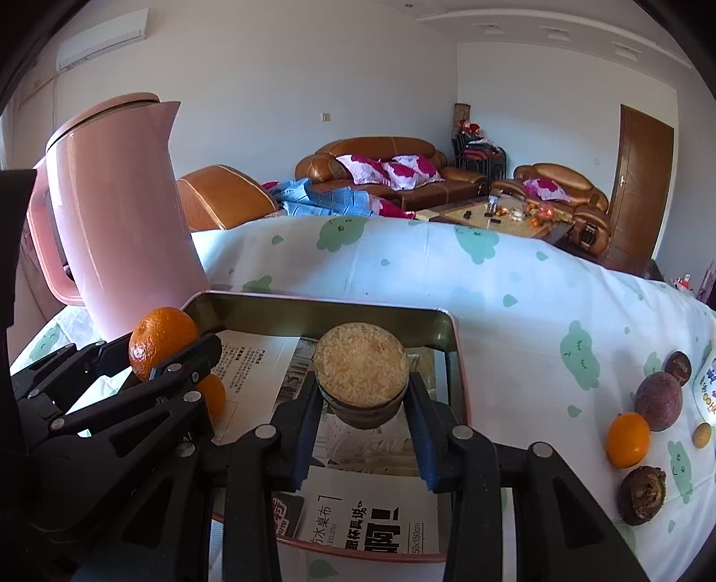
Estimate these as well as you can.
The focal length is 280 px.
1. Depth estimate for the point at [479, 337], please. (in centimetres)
~21.4 cm.
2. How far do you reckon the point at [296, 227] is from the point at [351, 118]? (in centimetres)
~290.5 cm.
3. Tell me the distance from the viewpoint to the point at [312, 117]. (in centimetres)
~217.5 cm.
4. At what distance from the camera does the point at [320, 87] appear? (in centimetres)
~204.3 cm.
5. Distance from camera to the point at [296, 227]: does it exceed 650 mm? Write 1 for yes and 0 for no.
0
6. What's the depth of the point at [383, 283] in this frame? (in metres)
~0.245 m.
